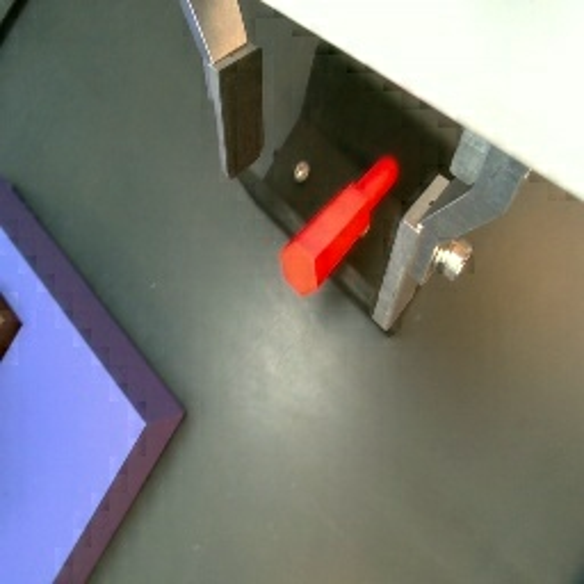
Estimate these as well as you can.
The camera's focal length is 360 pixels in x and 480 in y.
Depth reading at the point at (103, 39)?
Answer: 12 in
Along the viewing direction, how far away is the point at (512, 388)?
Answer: 9 in
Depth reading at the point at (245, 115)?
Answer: 6 in
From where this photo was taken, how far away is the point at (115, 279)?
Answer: 11 in
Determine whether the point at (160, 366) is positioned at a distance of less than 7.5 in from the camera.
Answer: no
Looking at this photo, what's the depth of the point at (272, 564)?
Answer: 9 in
